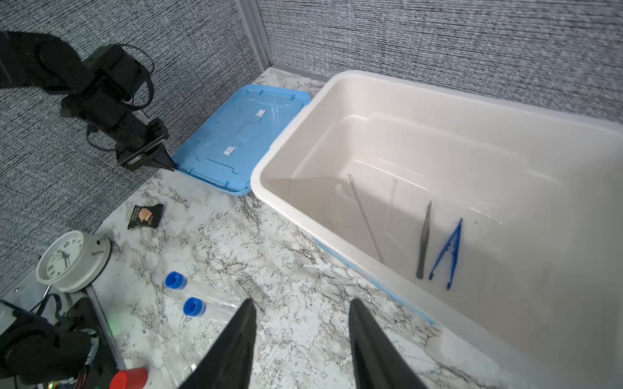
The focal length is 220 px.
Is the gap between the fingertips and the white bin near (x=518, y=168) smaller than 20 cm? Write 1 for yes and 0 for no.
0

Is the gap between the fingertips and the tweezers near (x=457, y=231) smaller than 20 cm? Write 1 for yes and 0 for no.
0

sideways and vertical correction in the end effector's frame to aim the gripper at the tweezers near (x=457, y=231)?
24.6 cm to the right, then 12.4 cm down

